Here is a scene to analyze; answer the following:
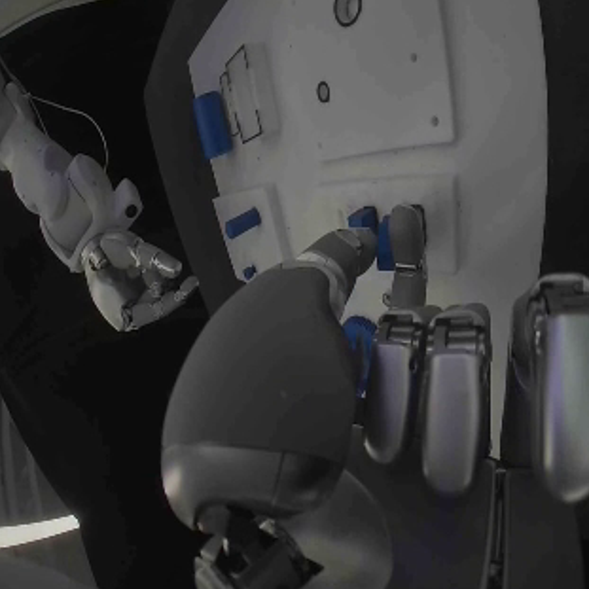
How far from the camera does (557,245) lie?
0.088 metres

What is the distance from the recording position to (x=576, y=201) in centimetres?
7.2

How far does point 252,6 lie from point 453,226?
23.4 cm

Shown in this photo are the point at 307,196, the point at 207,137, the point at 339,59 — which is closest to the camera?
the point at 339,59

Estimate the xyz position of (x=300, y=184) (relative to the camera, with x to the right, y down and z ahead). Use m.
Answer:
(0.003, -0.080, 0.228)

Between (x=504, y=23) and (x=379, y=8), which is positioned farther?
(x=379, y=8)

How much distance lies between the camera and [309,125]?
191 millimetres

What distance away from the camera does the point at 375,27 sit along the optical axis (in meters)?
0.111

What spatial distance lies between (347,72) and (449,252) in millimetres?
113

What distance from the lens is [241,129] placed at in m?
0.236

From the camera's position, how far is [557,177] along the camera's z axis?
0.252 feet

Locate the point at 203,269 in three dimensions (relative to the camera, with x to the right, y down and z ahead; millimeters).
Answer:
(-223, -46, 621)

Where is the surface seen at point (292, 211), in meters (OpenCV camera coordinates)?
(-0.003, -0.066, 0.252)

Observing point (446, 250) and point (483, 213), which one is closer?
point (483, 213)

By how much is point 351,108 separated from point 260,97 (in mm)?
96

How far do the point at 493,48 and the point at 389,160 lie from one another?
0.085 m

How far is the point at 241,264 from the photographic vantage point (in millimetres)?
372

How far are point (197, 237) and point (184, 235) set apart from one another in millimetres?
115

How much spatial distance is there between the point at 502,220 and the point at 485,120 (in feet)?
0.151

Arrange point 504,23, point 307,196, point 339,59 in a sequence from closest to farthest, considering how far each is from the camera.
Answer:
point 504,23 → point 339,59 → point 307,196

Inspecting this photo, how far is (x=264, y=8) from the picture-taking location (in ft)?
0.574

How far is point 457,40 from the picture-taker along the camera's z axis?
0.088 metres

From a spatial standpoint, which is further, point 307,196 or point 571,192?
point 307,196
